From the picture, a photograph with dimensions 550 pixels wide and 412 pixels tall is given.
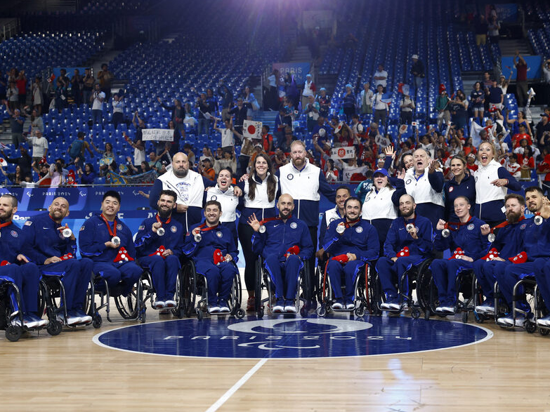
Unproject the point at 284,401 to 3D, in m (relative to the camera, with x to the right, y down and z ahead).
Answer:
(0.05, 1.07, 3.96)

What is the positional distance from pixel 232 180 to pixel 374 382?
4.63 metres

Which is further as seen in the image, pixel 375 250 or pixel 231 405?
pixel 375 250

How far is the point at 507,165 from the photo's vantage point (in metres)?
12.2

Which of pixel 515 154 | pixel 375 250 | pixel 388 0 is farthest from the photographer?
pixel 388 0

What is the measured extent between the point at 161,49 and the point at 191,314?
56.6 feet

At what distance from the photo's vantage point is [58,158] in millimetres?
15052

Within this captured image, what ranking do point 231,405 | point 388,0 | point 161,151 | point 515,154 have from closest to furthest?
point 231,405 < point 515,154 < point 161,151 < point 388,0

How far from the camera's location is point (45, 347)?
6.06 metres

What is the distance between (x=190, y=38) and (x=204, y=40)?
0.56 m

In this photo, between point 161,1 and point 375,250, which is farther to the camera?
point 161,1

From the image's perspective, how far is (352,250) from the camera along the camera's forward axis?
7924 mm

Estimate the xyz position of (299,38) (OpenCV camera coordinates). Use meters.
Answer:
(0.78, -5.29, 22.91)

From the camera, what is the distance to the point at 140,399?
13.5ft

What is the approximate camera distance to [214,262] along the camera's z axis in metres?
7.70

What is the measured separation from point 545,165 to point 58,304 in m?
8.36

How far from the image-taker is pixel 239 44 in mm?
24063

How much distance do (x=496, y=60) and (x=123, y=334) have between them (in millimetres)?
14833

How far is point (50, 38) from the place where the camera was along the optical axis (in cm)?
2557

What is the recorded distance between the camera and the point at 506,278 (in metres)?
6.53

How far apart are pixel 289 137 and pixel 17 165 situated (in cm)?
615

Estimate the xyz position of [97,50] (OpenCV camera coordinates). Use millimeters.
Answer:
(-5898, -5200, 24480)

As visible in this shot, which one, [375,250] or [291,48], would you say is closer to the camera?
[375,250]
